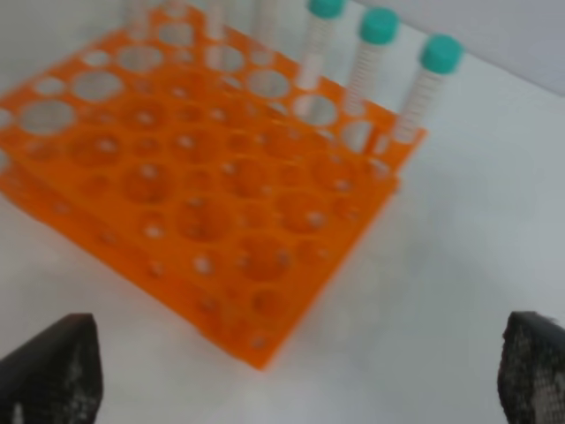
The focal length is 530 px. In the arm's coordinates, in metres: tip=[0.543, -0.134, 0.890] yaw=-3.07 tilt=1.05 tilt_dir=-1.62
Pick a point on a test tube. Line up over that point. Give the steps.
Test tube: pixel (442, 53)
Where the gripper would land: below the picture
Error right in the picture ≈ 0.087 m
Error up in the picture ≈ 0.179 m
Picture right, in the arm's axes = (cos(yaw), sin(yaw)) = (cos(-3.07), sin(-3.07)) = (-0.997, -0.072)
Picture up, in the arm's axes = (-sin(yaw), cos(yaw)) = (0.072, -0.997)
Move = error right * picture right + error up * picture up = 0.087 * (-0.997, -0.072) + 0.179 * (0.072, -0.997) = (-0.074, -0.185) m
New position = tip + move = (0.543, -0.134) + (-0.074, -0.185) = (0.469, -0.319) m
Length of the move = sqrt((-0.074)^2 + (-0.185)^2) = 0.199 m
Lined up to begin with (within 0.02 m)? 0.199 >= 0.02, so no
